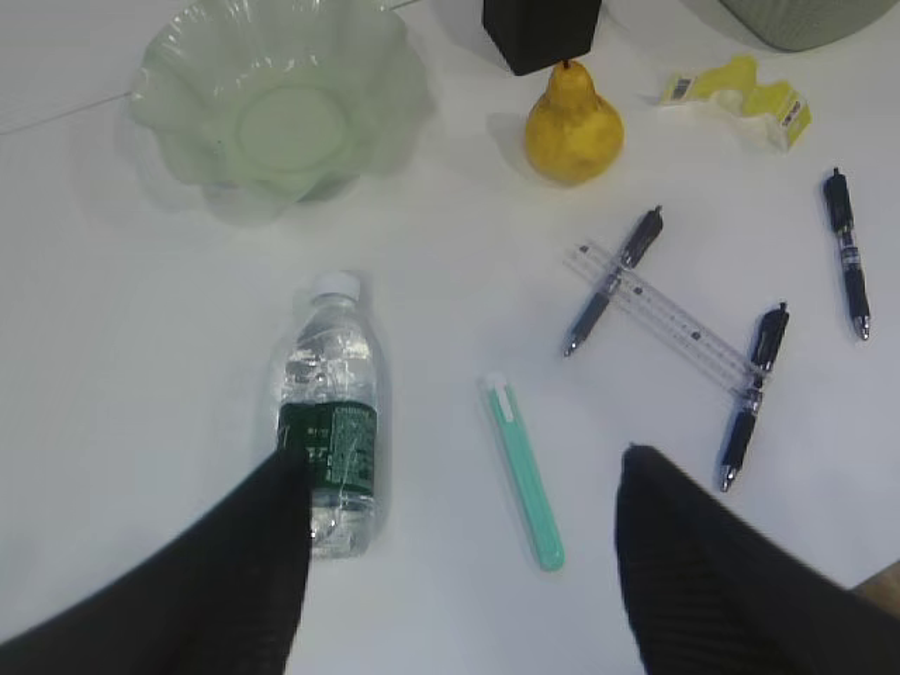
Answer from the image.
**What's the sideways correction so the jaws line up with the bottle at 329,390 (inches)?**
Best guess: 3.0 in to the left.

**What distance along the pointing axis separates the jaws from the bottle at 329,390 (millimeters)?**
About 267 mm along the axis.

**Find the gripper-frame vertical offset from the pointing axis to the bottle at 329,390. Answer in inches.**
Shift 4.6 in down.

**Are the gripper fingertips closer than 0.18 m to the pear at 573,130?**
No.

